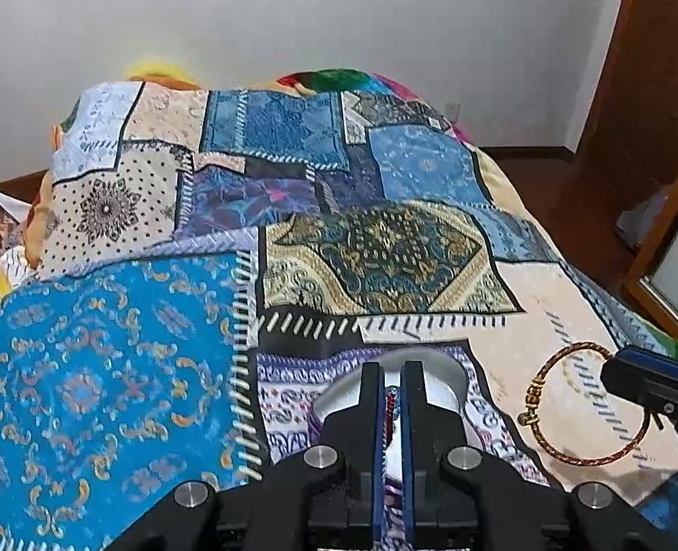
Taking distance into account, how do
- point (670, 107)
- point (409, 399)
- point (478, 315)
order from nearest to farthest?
point (409, 399)
point (478, 315)
point (670, 107)

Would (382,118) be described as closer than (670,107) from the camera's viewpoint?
Yes

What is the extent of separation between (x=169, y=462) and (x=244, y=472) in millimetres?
45

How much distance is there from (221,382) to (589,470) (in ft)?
0.820

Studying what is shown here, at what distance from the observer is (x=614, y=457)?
9.07 inches

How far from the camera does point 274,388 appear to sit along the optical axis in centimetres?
26.5

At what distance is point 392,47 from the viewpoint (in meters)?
1.430

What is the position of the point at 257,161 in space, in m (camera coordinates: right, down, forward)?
(-0.130, -0.175, 0.627)

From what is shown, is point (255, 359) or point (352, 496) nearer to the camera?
point (352, 496)

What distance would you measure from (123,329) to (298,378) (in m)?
0.139

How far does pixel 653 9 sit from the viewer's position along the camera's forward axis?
48.08 inches

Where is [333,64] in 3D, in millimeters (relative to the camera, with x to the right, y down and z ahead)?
(-39, -773, 1411)

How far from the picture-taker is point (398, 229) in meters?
0.398

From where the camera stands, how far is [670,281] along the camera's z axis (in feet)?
3.413

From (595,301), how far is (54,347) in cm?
50.4

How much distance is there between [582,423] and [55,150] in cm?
78.1

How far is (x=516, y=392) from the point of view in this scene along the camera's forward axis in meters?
0.285

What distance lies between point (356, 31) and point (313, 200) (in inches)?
46.29

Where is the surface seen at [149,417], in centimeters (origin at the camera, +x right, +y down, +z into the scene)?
(-12.0, 8.7, 23.3)

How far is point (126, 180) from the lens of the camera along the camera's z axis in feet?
1.764

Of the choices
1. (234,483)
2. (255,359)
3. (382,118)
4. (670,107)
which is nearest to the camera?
(234,483)

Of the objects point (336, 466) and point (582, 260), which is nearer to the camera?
point (336, 466)

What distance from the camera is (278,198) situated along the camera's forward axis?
46.6cm
